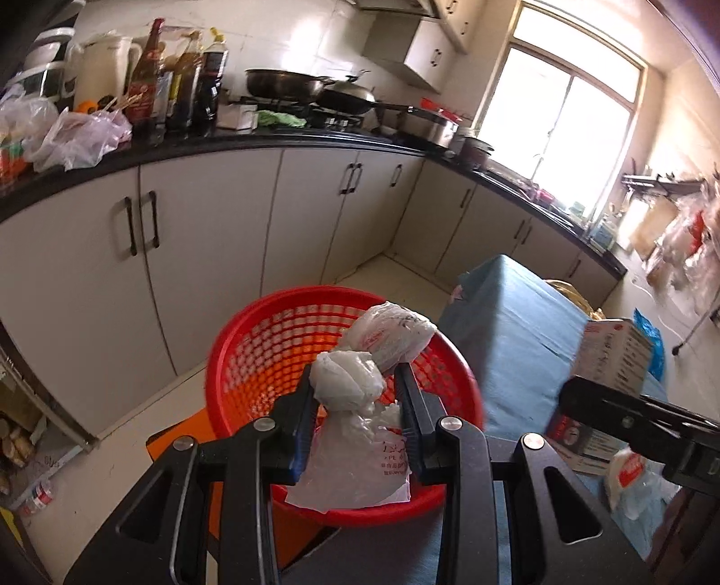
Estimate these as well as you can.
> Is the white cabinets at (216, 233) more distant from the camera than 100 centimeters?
Nope
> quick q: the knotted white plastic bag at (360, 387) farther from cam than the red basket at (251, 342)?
Nope
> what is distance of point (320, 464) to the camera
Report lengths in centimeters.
Relative to the camera, point (320, 464) sits at a depth of 8.8 centimeters.
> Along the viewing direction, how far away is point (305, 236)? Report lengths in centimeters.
The camera's distance to point (305, 236) comes out to 98.0 centimeters.
